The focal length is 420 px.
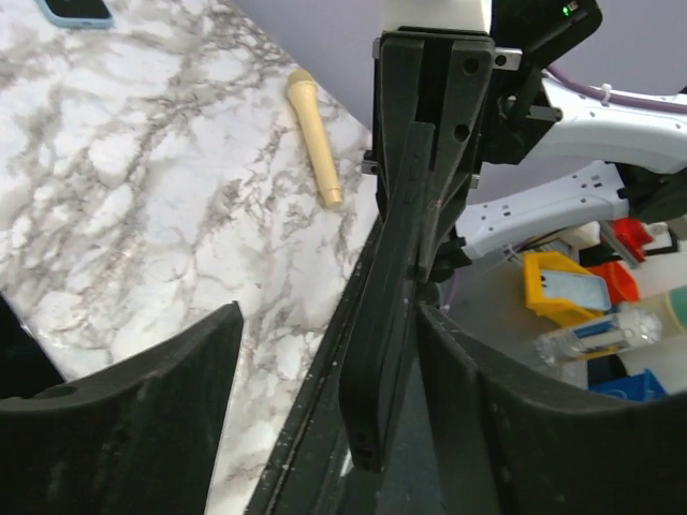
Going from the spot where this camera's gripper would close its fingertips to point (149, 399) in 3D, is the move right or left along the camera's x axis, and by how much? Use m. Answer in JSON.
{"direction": "left", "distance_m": 0.031}

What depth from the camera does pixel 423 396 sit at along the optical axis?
0.617 meters

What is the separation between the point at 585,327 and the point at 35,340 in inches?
32.47

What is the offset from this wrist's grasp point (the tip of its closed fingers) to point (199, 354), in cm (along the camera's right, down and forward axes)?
(-3.1, 0.4, -4.3)

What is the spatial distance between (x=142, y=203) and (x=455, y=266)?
40.4cm

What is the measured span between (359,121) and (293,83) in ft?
0.630

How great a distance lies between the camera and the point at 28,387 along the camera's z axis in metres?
0.348

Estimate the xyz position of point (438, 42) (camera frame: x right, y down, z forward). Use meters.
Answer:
(0.048, -0.115, 0.218)

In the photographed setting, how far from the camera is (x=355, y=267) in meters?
0.639

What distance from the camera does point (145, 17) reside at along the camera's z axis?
22.96 inches

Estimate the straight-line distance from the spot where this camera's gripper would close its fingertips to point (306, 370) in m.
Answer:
0.393

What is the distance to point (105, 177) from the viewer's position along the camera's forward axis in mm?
464

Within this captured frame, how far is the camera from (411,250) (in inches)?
5.64

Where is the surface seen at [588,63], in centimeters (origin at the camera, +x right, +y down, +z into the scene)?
(38.0, -31.1, 65.1)

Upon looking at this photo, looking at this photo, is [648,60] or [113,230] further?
[648,60]

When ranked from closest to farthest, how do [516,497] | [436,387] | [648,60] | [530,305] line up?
[516,497] → [436,387] → [648,60] → [530,305]

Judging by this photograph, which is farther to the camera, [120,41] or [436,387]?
[120,41]

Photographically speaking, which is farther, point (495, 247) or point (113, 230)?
point (495, 247)

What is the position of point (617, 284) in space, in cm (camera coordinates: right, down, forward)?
(155.6, 12.7, 238.7)

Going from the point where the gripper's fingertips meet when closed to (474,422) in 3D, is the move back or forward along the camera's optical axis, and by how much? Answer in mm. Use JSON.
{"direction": "back", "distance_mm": 65}

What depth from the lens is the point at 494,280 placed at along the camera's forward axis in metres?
0.848

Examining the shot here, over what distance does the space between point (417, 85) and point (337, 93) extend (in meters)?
0.632

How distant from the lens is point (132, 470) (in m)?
0.074

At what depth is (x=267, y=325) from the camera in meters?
0.514

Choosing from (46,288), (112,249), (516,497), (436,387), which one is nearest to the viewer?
(516,497)

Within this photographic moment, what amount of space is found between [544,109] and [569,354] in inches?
23.92

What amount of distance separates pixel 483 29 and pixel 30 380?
426 millimetres
